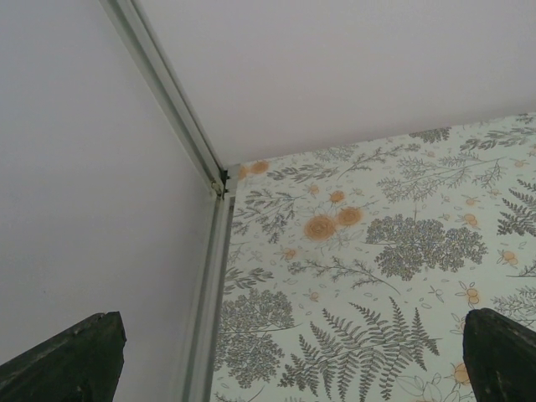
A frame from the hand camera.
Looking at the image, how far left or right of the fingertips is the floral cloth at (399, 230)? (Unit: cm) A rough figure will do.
For the fingers to line up with the floral cloth at (399, 230), the hand should shift 13 centimeters to the right.
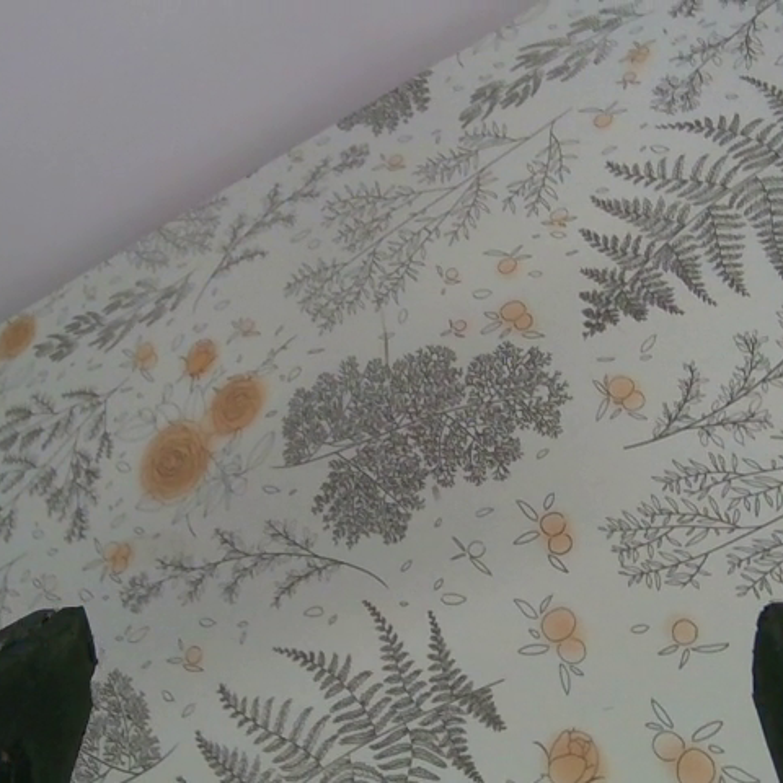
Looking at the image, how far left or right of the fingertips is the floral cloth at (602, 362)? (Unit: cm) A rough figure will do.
For the fingers to line up with the floral cloth at (602, 362), the hand should shift 8 centimeters to the right.
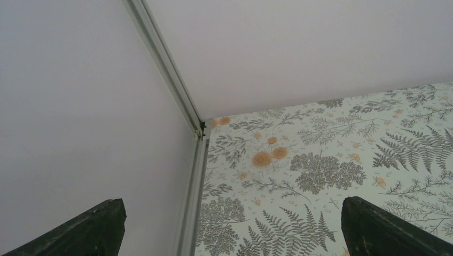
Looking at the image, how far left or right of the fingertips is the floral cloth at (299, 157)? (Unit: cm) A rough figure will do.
For the fingers to line up with the floral cloth at (299, 157), the hand should shift 14 centimeters to the right.
